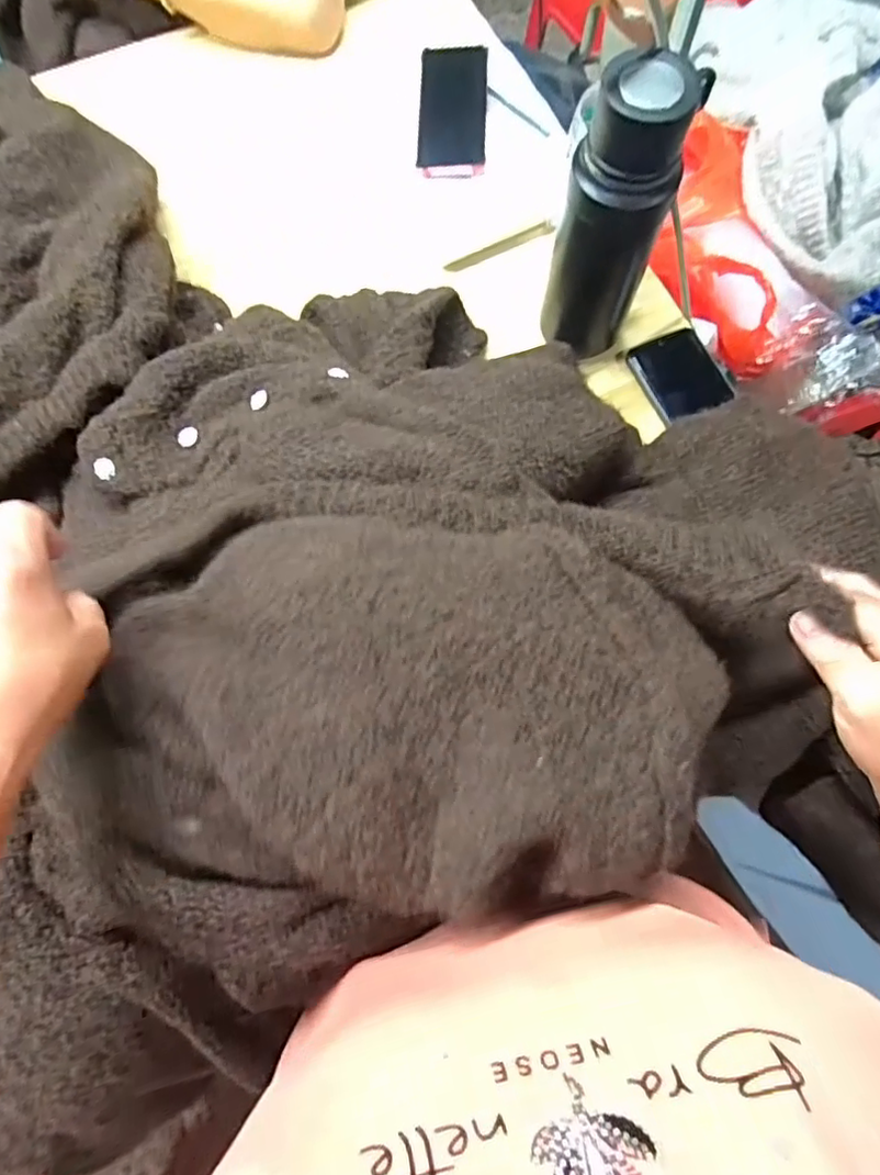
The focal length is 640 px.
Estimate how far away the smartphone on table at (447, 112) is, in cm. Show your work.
Endpoints: (455, 47), (450, 177)
True size ~ 14.6 cm
Size in the image = sqrt((455 - 450)**2 + (177 - 47)**2) = 130 px
Depth = focal length * true size / size in the image = 640 * 14.6 / 130 = 71.9 cm
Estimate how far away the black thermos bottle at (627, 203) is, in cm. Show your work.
Endpoints: (670, 49), (570, 348)
True size ~ 26.7 cm
Size in the image = sqrt((670 - 570)**2 + (348 - 49)**2) = 315 px
Depth = focal length * true size / size in the image = 640 * 26.7 / 315 = 54.2 cm
